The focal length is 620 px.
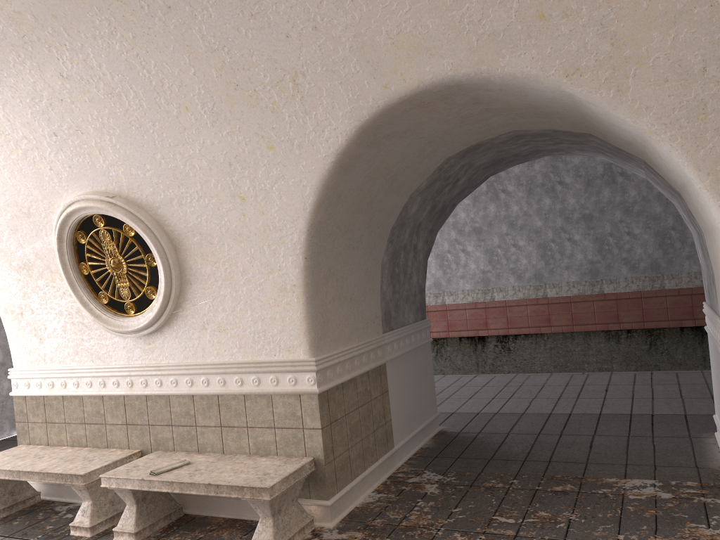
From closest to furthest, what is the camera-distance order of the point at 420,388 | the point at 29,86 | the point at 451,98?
the point at 451,98 < the point at 29,86 < the point at 420,388

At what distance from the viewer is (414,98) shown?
3685 millimetres

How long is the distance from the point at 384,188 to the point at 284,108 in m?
1.31

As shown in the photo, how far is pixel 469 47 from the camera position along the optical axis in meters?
3.35

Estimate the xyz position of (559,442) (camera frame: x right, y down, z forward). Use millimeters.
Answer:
(1910, 1654, 5976)

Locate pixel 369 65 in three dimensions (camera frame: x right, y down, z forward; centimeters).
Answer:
(5, -117, 356)

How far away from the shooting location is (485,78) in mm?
3467

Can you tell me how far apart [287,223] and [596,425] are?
4070 mm

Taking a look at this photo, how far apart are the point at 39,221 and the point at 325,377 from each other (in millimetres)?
2781

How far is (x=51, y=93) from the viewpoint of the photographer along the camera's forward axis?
430cm

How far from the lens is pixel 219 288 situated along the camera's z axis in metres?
4.79

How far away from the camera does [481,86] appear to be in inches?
144

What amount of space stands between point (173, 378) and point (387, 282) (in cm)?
208

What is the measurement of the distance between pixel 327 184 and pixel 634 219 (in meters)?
8.40

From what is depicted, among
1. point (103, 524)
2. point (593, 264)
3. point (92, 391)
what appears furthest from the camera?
point (593, 264)

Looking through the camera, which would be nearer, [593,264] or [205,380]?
[205,380]

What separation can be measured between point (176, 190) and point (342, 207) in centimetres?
123

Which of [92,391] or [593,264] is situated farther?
[593,264]

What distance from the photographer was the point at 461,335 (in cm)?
1249

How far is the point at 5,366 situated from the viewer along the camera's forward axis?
8.74 metres

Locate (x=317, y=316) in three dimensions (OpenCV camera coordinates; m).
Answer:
(-0.32, 0.34, 4.63)

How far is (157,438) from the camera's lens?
17.1ft
